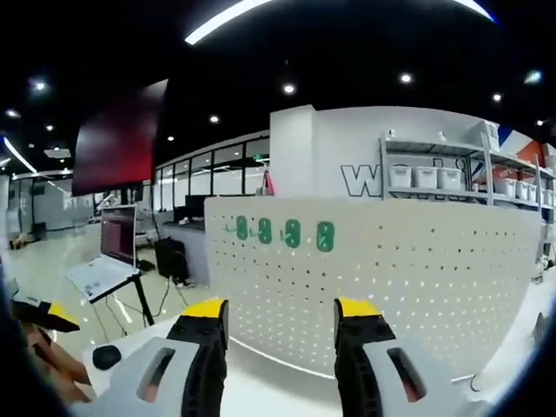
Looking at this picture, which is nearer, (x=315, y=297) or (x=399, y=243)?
(x=399, y=243)

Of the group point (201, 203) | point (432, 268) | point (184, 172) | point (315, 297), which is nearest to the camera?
point (432, 268)

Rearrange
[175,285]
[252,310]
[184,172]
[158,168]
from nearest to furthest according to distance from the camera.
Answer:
[252,310]
[175,285]
[184,172]
[158,168]

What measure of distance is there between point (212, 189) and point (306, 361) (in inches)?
180.96

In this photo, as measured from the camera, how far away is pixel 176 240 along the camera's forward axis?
7.481 ft

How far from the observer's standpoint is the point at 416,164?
78.29 inches

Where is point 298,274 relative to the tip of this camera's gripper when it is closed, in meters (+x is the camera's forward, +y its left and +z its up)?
(0.157, -0.017, -0.042)

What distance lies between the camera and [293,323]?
29.8 cm

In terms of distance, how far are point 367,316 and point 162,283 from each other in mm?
2721

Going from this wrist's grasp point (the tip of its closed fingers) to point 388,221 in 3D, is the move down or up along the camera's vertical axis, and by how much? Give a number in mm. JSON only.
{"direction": "up", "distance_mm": 47}

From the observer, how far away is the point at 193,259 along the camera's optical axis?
7.186 ft

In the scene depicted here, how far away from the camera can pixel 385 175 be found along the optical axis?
1.719 m

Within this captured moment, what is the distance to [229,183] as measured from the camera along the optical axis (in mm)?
4141

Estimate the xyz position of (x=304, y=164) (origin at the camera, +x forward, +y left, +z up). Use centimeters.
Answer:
(250.8, -32.9, 70.5)

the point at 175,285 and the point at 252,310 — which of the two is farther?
the point at 175,285

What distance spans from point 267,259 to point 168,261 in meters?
2.450

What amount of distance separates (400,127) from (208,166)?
432.8 centimetres

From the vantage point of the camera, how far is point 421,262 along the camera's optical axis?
0.189 meters

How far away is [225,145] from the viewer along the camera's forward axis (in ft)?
13.504

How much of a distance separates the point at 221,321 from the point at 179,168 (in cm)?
582.5

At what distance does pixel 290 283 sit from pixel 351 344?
0.243 metres

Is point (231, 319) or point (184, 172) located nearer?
point (231, 319)

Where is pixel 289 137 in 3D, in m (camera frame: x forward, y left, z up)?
(2.588, -0.129, 1.156)

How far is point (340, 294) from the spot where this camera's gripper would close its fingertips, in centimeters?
16.1

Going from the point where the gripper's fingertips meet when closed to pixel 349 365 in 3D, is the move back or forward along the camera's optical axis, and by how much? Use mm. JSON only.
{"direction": "back", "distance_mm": 78}

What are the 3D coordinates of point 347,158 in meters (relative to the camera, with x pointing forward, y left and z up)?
(2.475, -0.976, 0.821)

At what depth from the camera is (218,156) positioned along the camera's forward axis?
428.6 centimetres
